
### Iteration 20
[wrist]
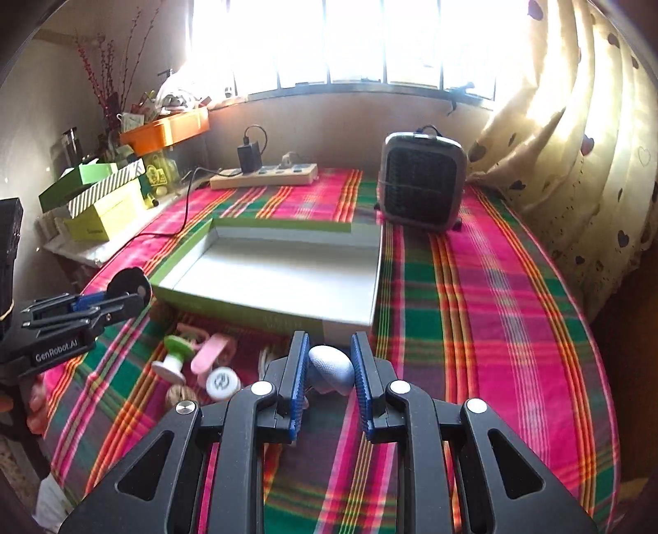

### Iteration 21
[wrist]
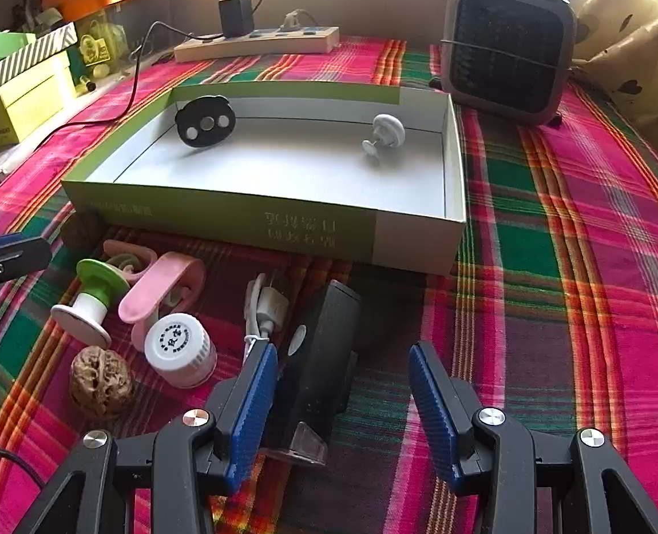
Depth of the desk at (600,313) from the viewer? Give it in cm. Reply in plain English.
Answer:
The desk at (600,313) sits 14.5 cm from the camera.
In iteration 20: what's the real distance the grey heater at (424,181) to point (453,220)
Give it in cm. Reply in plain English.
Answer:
Measured in 3D, the distance from the grey heater at (424,181) to point (453,220) is 6.9 cm.
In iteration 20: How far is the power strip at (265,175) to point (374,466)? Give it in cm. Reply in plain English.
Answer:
The distance of the power strip at (265,175) from point (374,466) is about 53.9 cm.
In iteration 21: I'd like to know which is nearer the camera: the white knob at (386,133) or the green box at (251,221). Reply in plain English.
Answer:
Between the white knob at (386,133) and the green box at (251,221), the one that comes first in depth is the green box.
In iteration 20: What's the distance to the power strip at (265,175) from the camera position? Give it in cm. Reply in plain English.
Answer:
The power strip at (265,175) is at a depth of 51.1 cm.
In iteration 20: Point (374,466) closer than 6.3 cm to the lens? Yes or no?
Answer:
No.
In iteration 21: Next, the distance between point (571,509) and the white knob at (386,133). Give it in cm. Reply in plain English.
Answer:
The real-world distance between point (571,509) and the white knob at (386,133) is approximately 22.7 cm.
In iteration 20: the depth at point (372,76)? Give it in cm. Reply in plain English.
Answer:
Along the camera's viewing axis, point (372,76) is 47.9 cm out.
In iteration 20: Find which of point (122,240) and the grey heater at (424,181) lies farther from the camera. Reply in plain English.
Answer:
Given point (122,240) and the grey heater at (424,181), the farther one from the lens is point (122,240).
